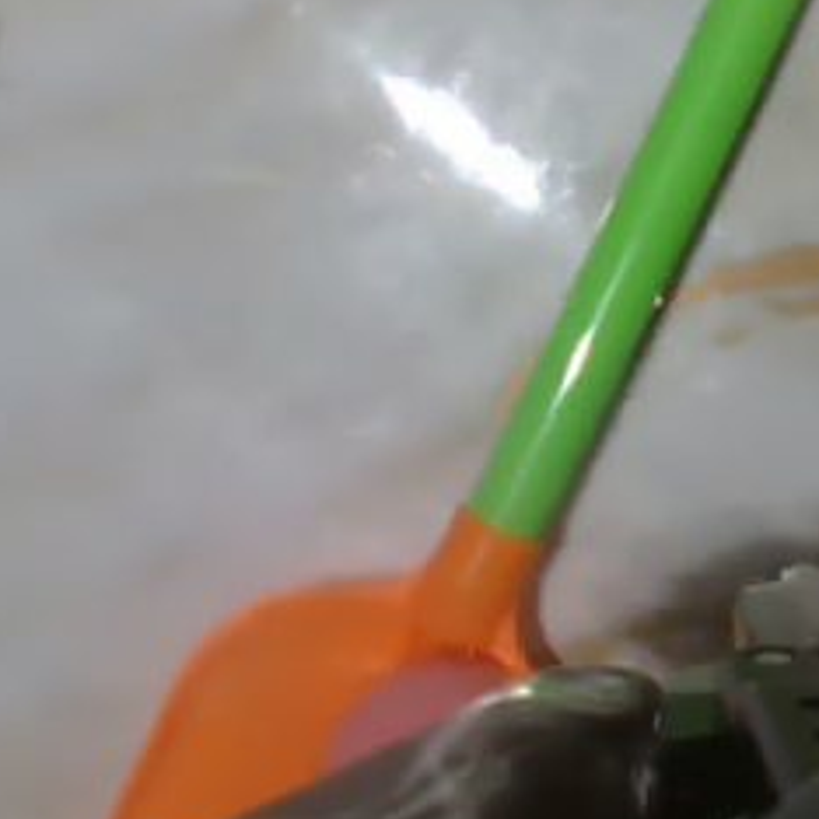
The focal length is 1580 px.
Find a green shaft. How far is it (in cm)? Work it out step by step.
Location: (659, 208)
Edge pixels: (623, 183), (702, 221)
Size in pixels = √((702 - 623)² + (221 - 183)²) = 88 px
Physical size ≈ 2.0 cm
Distance from the camera = focal length × physical size / size in pixels = 1580 × 2.0 / 88 = 35.9 cm
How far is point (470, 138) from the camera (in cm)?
38.5
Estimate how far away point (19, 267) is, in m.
0.39
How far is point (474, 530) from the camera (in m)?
0.36
